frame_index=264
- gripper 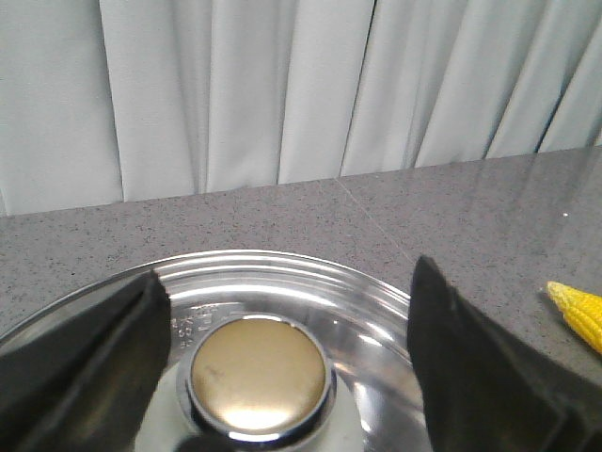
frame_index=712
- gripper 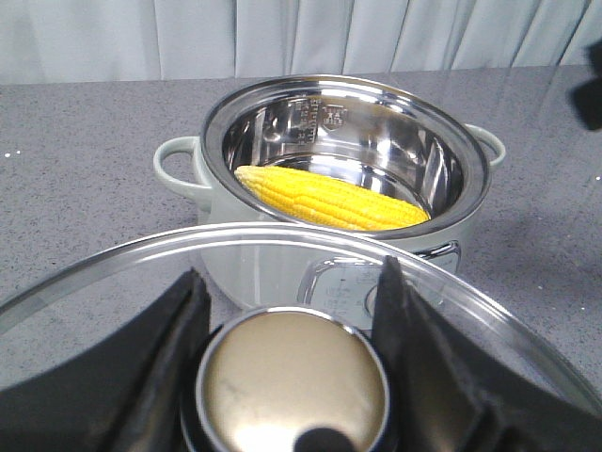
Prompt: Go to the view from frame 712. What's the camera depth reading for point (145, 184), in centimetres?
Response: roughly 52.6 cm

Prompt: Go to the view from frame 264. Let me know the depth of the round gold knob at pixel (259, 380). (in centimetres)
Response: roughly 12.9 cm

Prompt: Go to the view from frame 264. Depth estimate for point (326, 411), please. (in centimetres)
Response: roughly 12.7 cm

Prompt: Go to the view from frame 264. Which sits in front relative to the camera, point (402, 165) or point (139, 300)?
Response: point (139, 300)

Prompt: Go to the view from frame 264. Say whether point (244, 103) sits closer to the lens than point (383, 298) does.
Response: no

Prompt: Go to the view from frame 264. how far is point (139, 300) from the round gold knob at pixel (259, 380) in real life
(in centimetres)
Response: roughly 5.1 cm

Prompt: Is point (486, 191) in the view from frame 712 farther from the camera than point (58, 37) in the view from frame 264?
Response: no

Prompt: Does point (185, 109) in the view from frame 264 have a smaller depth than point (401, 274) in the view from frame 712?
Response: no

